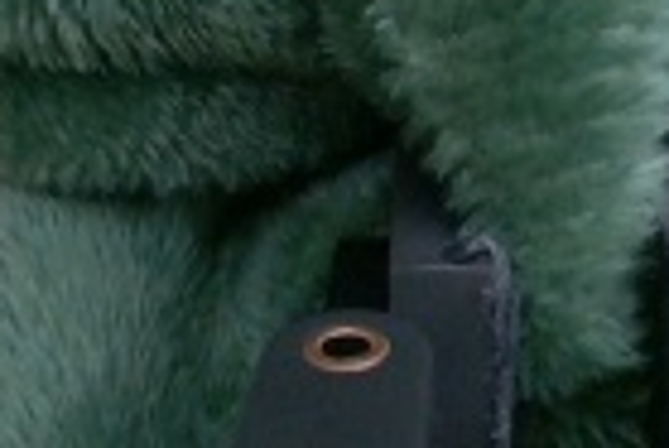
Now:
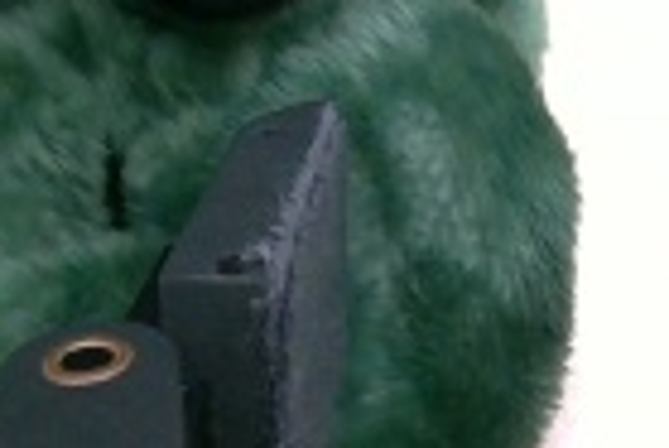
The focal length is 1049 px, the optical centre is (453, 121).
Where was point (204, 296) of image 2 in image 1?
on the gripper
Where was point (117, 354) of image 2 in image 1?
on the gripper
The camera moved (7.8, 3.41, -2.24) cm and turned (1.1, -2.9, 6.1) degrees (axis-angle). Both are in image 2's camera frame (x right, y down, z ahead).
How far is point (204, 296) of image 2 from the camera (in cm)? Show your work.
Match in image 1: it moves with the camera, so can't triangulate
Estimated depth ≈ 7.1 cm
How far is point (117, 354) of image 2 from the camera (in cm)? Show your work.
Match in image 1: it moves with the camera, so can't triangulate
Estimated depth ≈ 6.8 cm
